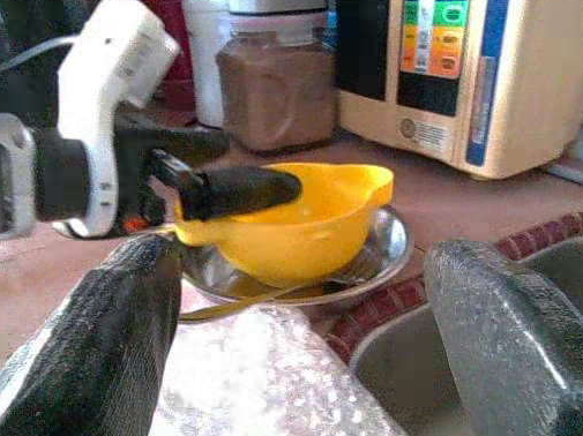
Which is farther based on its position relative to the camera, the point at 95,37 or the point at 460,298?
the point at 95,37

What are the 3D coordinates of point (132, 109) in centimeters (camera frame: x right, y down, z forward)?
(-8.6, -5.9, 25.0)

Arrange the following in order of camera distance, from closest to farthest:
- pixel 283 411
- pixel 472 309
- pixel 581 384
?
pixel 581 384 → pixel 472 309 → pixel 283 411

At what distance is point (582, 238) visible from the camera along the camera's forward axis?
0.37 metres

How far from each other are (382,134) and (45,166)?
1.141 ft

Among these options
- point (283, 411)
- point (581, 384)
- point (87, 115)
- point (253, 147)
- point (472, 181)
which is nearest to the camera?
point (581, 384)

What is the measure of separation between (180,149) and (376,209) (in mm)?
143

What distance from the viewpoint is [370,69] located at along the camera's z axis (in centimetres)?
48.2

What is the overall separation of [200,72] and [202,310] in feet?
1.56

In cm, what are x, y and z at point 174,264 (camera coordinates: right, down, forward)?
(-2.5, 1.0, 9.7)

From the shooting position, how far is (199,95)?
63.7cm

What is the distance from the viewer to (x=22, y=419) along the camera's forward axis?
0.05 metres

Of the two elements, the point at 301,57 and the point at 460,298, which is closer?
the point at 460,298

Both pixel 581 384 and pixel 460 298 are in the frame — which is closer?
pixel 581 384

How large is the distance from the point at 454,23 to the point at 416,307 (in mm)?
237

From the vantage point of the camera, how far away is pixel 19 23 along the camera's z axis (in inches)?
16.30

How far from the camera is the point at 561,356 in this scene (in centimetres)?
6.1

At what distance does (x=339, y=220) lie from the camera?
0.27m

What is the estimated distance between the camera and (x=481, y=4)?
1.185 feet

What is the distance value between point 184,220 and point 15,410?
0.21 metres

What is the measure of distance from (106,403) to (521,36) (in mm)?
383

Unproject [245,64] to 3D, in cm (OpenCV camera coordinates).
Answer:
(-4.9, -16.1, 48.9)

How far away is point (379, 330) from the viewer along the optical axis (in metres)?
0.29
